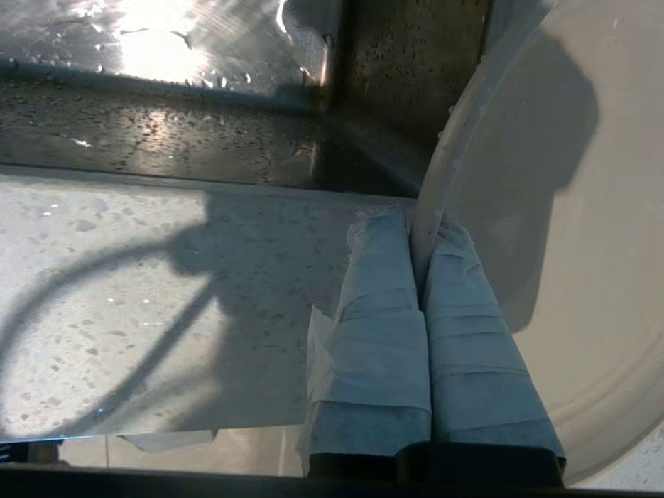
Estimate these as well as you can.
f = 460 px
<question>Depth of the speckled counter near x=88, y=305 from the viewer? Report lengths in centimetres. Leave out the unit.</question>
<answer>16.4</answer>
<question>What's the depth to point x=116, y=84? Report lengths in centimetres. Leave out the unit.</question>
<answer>33.0</answer>
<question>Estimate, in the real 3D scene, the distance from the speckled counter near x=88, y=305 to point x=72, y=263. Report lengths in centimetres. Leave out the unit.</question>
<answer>1.6</answer>
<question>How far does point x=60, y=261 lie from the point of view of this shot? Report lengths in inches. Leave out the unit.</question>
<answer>6.2</answer>
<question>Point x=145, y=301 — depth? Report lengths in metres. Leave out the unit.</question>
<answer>0.168</answer>
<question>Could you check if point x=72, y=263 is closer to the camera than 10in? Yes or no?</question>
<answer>Yes.</answer>
